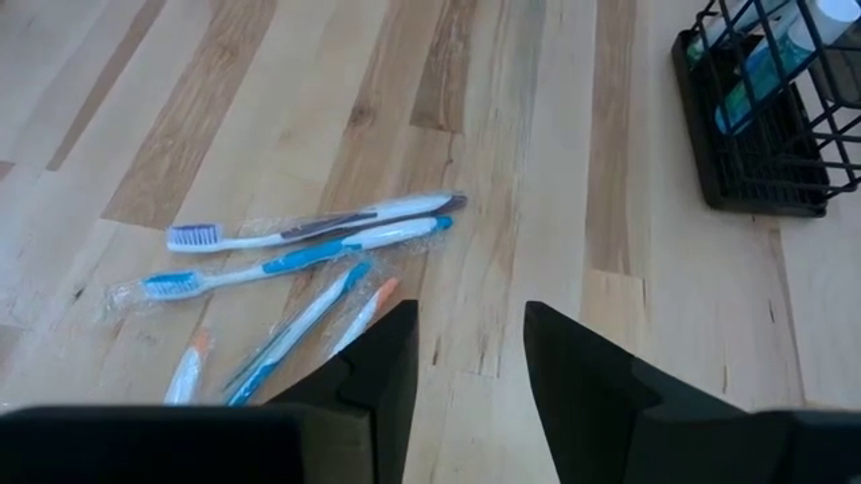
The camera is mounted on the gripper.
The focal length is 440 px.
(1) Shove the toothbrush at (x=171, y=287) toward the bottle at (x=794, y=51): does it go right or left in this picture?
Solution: right
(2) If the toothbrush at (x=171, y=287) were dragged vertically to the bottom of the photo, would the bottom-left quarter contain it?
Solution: yes
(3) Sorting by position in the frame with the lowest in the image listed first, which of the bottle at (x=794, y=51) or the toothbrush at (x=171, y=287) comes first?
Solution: the toothbrush
